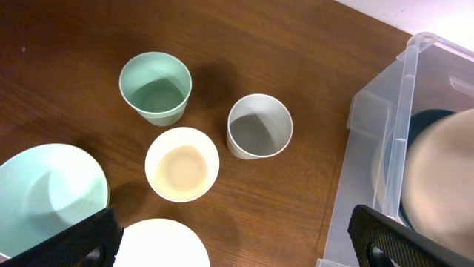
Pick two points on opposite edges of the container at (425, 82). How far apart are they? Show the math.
Real size ≈ 29.2 cm
Opposite edges: (328, 233), (452, 43)
Size in pixels = sqrt((452 - 328)^2 + (233 - 43)^2) = 227 px
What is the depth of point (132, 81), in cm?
28.7
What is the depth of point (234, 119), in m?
0.329
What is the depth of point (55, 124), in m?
0.317
